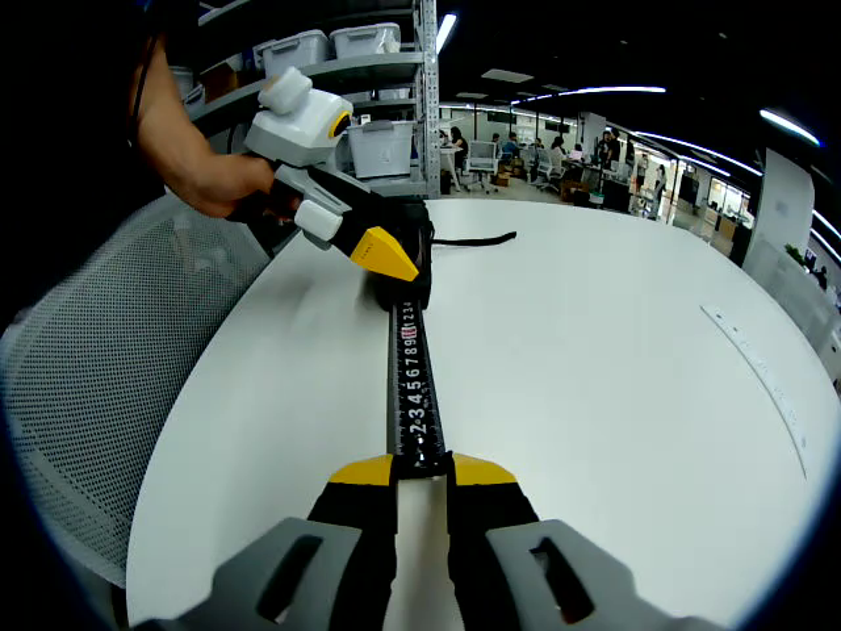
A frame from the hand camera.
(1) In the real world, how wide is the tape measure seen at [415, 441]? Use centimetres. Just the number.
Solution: 2.6
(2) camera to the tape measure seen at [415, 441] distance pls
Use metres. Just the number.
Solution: 0.123
